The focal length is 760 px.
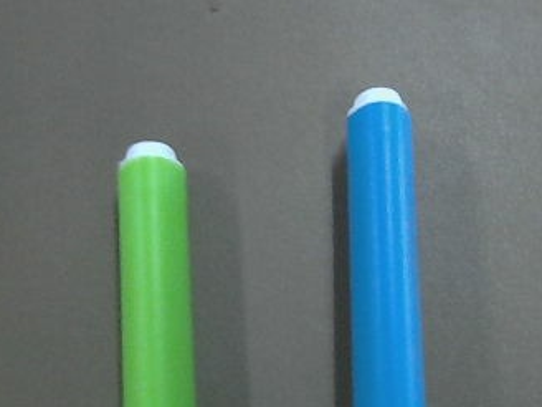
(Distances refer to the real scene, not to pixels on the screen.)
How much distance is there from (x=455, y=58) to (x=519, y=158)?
32mm

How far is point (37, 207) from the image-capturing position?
0.626 feet

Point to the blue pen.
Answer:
[390, 363]

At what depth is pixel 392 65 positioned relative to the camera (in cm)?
20.2

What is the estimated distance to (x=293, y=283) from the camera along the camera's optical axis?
0.598ft

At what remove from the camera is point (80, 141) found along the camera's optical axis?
0.646 ft

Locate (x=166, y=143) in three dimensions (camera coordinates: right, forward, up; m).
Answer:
(-0.026, 0.196, 0.015)

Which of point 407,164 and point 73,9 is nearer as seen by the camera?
point 407,164

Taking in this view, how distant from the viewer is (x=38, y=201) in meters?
0.192

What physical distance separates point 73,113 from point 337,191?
70 mm

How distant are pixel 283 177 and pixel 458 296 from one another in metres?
0.052

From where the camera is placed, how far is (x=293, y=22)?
0.682 ft

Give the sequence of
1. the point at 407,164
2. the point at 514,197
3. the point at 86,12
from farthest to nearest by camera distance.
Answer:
the point at 86,12 > the point at 514,197 > the point at 407,164

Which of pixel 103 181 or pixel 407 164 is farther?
pixel 103 181

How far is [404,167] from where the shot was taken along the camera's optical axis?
0.162 meters

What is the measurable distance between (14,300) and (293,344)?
0.066 m

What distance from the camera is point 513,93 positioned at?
7.80 inches

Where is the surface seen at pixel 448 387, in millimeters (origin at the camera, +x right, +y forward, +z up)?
(41, 173, -43)
